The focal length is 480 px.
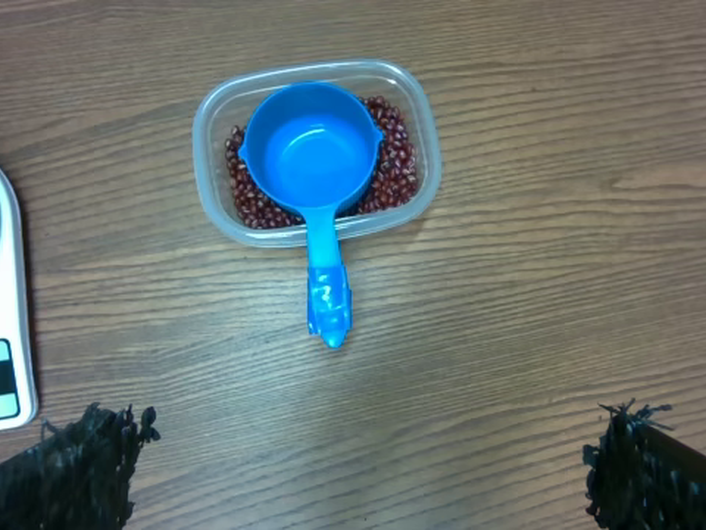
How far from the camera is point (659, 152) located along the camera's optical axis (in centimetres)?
40.5

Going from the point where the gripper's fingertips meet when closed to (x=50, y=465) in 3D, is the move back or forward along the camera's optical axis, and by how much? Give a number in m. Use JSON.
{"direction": "back", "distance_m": 0.023}

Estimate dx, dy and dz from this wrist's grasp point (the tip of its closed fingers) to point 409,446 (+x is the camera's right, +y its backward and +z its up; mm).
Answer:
(40, -270, -105)

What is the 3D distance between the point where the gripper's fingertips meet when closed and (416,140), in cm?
28.0

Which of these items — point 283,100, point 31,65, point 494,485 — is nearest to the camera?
point 283,100

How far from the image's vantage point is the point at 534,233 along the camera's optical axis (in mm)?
391

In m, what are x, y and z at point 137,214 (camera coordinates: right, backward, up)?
(-0.168, -0.379, 0.040)

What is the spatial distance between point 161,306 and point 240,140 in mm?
140

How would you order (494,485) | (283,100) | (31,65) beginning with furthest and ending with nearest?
(31,65) → (494,485) → (283,100)

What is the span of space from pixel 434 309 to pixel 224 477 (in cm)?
20.3

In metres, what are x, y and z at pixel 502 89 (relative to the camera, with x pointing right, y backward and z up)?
(0.129, -0.406, 0.152)

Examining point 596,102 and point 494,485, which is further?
point 596,102

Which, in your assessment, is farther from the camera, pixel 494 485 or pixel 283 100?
pixel 494 485

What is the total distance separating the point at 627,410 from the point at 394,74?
318mm

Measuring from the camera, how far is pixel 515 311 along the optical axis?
1.252 feet

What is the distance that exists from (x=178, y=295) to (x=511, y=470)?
11.45 inches

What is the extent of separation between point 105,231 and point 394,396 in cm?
25.8

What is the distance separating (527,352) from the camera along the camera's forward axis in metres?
0.38

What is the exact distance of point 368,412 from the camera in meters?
0.37

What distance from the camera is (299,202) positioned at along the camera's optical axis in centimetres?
34.3

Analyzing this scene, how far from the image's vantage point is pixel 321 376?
36.9 centimetres

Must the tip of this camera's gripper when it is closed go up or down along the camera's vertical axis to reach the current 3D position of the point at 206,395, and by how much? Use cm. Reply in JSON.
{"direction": "down", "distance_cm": 6.4}

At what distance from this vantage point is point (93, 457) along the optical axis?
82mm

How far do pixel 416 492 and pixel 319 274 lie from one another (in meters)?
0.19

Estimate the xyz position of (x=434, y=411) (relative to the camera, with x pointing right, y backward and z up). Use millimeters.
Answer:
(64, -369, -114)

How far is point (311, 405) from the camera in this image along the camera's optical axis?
14.41 inches
